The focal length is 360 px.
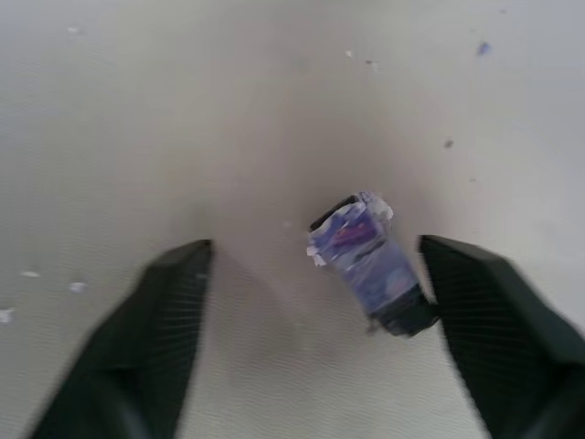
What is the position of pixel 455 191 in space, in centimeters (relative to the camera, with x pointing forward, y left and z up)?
(11.2, -5.3, 0.8)

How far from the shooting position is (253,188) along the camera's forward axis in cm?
10.6

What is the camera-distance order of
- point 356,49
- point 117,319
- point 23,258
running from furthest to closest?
point 356,49
point 23,258
point 117,319

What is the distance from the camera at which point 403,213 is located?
0.360 ft

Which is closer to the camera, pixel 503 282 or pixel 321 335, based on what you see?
pixel 503 282

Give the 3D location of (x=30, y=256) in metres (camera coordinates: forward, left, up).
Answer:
(0.094, 0.068, -0.010)

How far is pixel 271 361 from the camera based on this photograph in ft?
0.32

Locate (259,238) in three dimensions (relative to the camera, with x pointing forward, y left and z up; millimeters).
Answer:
(103, 8, -6)

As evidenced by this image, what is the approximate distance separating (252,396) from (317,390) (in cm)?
1.7

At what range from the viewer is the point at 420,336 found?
98 millimetres

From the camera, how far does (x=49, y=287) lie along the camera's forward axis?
93mm

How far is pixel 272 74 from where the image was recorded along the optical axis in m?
0.12

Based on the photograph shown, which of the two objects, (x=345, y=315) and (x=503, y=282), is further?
(x=345, y=315)

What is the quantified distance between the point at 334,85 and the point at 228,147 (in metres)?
0.04

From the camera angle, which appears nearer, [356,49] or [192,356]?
[192,356]

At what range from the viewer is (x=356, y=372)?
97mm

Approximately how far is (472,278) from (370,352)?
0.121 ft

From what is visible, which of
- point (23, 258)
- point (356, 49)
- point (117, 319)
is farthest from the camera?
point (356, 49)

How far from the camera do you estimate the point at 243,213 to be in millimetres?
104

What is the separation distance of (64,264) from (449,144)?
12.2cm

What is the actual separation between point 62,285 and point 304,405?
0.233 feet

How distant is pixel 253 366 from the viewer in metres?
0.10
